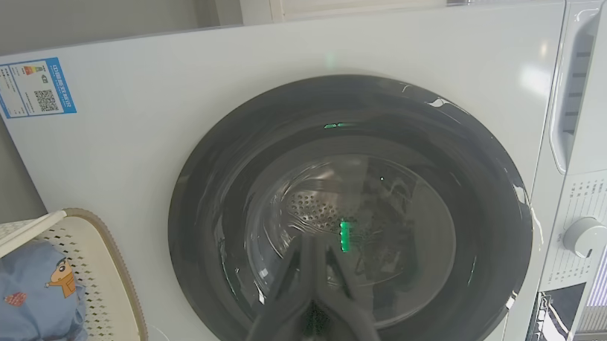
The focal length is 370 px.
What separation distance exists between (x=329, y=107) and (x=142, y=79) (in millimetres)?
222

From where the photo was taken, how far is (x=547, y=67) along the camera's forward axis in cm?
38.2

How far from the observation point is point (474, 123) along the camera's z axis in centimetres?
38.9

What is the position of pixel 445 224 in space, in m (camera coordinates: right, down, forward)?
(0.189, 0.072, 0.482)

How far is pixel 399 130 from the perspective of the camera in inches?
16.02

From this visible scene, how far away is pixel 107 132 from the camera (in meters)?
0.47

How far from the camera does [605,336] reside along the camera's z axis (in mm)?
1360

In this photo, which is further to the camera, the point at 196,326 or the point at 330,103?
the point at 196,326

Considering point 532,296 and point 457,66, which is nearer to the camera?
point 457,66

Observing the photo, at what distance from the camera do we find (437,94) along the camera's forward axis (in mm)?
385

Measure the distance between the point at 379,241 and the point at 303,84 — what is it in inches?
10.55

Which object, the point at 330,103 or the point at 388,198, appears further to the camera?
the point at 388,198

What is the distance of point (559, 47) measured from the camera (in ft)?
1.22

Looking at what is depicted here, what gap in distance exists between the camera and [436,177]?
0.45 metres

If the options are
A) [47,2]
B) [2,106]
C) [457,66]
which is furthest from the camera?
[47,2]

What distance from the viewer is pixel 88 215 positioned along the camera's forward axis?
47.6 centimetres

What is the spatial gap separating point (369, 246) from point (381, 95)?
252 mm

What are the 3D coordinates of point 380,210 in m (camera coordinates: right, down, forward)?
(0.109, 0.057, 0.518)

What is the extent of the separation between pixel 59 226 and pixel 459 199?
0.51 meters

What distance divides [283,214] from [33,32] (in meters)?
0.47

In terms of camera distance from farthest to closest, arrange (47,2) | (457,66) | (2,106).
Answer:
(47,2) > (2,106) > (457,66)

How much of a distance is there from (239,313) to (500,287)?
14.29 inches

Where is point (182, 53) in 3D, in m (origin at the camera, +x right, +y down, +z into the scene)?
(-0.135, -0.131, 0.421)
